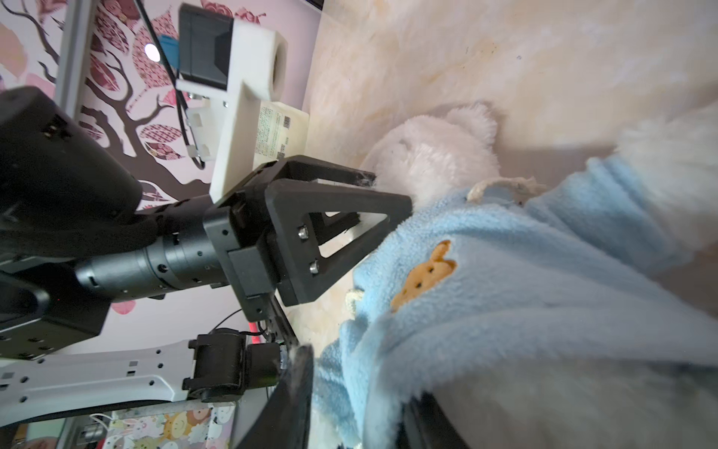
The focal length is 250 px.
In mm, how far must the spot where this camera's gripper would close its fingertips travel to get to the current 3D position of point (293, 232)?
61

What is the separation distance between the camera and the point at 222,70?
0.122m

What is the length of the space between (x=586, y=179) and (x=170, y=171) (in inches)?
28.38

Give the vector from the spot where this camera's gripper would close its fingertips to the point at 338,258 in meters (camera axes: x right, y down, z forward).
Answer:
(-0.005, -0.026, 0.051)

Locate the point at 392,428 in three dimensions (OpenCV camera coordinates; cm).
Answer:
(1.1, 5.2, 6.5)

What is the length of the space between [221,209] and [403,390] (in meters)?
0.101

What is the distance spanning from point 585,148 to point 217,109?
0.664 ft

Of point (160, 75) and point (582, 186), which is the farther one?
point (160, 75)

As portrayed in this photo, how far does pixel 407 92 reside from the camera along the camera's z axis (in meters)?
0.279

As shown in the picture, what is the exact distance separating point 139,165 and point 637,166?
751mm

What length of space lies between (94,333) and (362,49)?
0.435m

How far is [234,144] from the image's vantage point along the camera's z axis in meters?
0.134

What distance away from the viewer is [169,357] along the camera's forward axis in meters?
0.337

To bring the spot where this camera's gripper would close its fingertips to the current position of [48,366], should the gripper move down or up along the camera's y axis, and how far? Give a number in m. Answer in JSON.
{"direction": "down", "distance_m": 0.114}

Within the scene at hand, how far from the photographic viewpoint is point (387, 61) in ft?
1.075

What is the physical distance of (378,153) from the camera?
0.603 ft

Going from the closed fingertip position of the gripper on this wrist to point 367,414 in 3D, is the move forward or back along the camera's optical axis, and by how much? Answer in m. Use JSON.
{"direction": "back", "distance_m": 0.025}

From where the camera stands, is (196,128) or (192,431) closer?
(196,128)

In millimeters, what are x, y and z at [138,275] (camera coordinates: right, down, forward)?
(-128, 36, 153)

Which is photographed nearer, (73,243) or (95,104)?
(73,243)

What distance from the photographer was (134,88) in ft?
1.797

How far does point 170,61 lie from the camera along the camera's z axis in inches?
5.02

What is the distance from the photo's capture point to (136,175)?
22.38 inches

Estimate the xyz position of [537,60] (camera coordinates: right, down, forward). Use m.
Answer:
(0.124, -0.094, 0.164)

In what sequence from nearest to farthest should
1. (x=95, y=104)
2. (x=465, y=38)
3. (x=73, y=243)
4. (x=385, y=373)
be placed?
(x=385, y=373)
(x=73, y=243)
(x=465, y=38)
(x=95, y=104)

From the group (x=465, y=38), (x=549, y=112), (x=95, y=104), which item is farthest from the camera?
(x=95, y=104)
